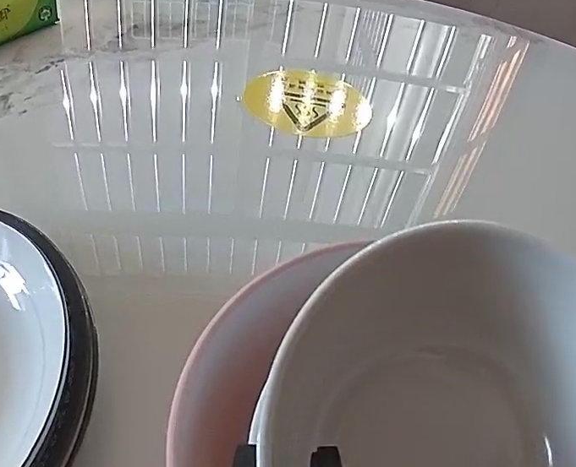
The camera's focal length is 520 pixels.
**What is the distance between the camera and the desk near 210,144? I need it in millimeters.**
342 millimeters

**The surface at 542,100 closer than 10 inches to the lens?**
No

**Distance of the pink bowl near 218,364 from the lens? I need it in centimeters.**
14.1 centimeters

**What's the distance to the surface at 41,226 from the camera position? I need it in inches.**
10.8 inches

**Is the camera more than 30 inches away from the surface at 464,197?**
No

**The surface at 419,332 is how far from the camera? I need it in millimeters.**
149 millimeters

